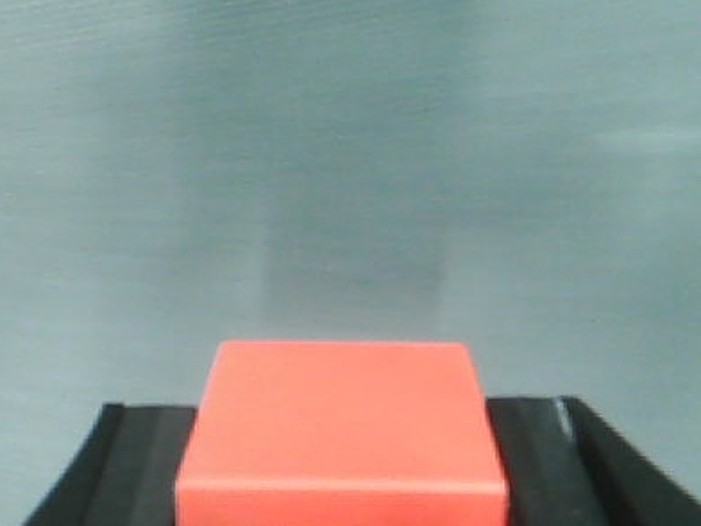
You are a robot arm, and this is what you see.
Prompt: Please report the distance between the lens and the spot at pixel x=549, y=11. Use inches.
Response: 6.4

Prompt: Between the spot at pixel x=372, y=331 and the spot at pixel x=24, y=92, how far is it, in inches?
Response: 3.2

Prompt: Compute the depth of the spot at pixel x=288, y=313 in camera coordinates. Use inches.
Response: 6.9

Prompt: How far is the spot at pixel x=589, y=45 from me, looking through this camera, in inches?
Response: 6.4

Prompt: is the camera less than 5 in away from the spot at pixel x=662, y=349
True or false?
Response: False

Prompt: If you stretched a string from the spot at pixel x=288, y=313 straight to the spot at pixel x=662, y=349, how long would it be, in inches?
Response: 2.8

Prompt: Checking: how far is the spot at pixel x=530, y=392 from my camera right now, in inches?
Response: 6.9

